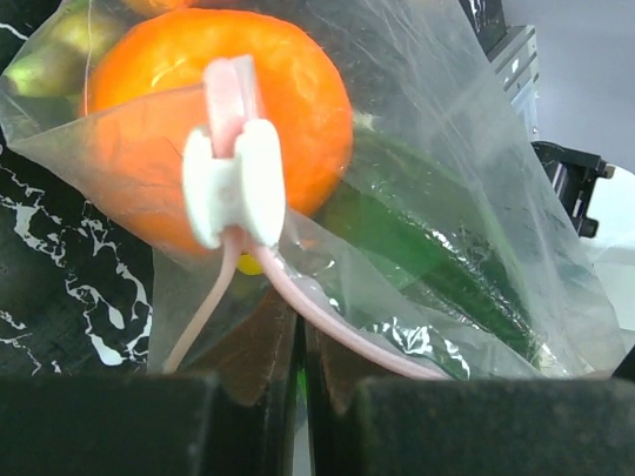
Q: I'm trying to tell which is farther from the camera, the surface at x=34, y=26 or the surface at x=587, y=48. Reply in plain English.
A: I think the surface at x=587, y=48.
Q: depth from camera for the surface at x=253, y=355
Use cm. Reply in plain English.
A: The camera is 8.7 cm from the surface at x=253, y=355.
Q: What's the distance to the surface at x=402, y=423 from the camera position? Use cm. Reply in plain English.
A: Around 3.2 cm.
Q: So how far away from us is the surface at x=279, y=371 in this picture? Use cm. Reply in plain English.
A: It's about 8.1 cm away.
Q: How far does the surface at x=301, y=135 lie from the point of view of this shot? Use cm. Reply in plain English.
A: Maybe 13.9 cm.
